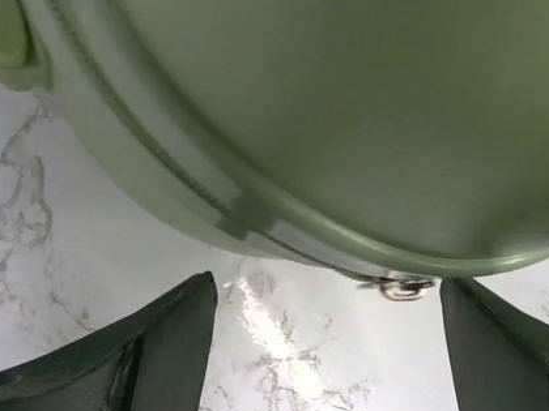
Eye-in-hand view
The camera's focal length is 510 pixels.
Query: How do point (477,395) and point (203,244) compare, which is closer to the camera?
Result: point (477,395)
Query: If you measured straight from point (115,406) to point (367,217) with a ruler, what would you get? Roughly is fine.
Result: 5 cm
Query: Need depth of point (115,406) from the camera. Roughly is fine.
Result: 9 cm
Query: am i right that point (251,339) is further from camera than point (367,217)
Reply YES or NO.
Result: YES
Query: What distance separates point (281,225) from the camera? Roughly is fine.
Result: 10 cm
Query: Tell me if point (141,355) is beyond 6 cm from the camera. Reply YES or NO.
Result: YES
